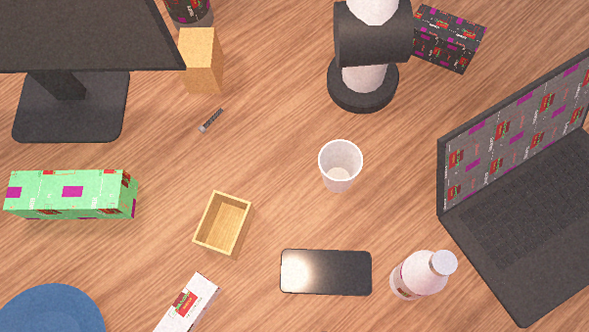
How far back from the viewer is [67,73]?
2.695 feet

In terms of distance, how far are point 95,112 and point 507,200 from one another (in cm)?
78.9

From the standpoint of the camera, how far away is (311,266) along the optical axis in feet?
2.46

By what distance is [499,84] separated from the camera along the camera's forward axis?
862 millimetres

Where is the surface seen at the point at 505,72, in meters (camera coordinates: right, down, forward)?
(0.414, -0.183, 0.871)

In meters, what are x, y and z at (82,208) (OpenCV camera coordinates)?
(-0.355, 0.070, 0.739)

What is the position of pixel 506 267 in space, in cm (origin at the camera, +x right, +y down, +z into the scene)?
(35.0, 16.8, 73.1)

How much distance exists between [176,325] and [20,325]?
0.28m

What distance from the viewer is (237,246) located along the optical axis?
2.418 feet

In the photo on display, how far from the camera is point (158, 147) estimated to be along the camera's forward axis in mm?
850

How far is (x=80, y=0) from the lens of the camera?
1.969 feet

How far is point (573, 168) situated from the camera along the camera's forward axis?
0.78m

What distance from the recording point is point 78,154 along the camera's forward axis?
853mm

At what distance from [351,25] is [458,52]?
10.32 inches

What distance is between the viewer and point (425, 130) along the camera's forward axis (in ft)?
2.74
